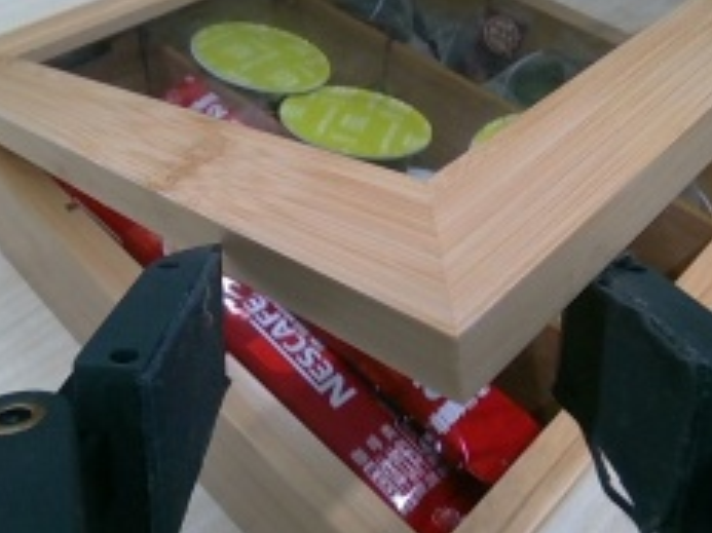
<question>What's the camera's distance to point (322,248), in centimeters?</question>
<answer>9.5 centimeters</answer>
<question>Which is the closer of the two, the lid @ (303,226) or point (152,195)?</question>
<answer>The lid @ (303,226)</answer>
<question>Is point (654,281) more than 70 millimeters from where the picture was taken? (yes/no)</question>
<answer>Yes</answer>
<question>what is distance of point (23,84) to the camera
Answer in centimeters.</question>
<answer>20.1 centimeters</answer>
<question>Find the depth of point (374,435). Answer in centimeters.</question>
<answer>16.2 centimeters</answer>
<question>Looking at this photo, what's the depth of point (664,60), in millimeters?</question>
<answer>131 millimeters</answer>
